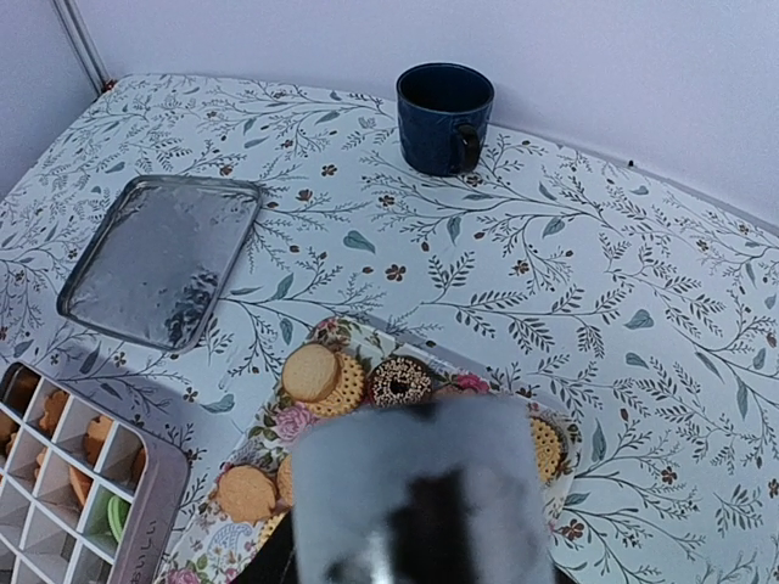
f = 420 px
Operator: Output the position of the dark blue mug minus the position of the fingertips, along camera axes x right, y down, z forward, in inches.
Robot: (2.1, -9.6, 11.5)
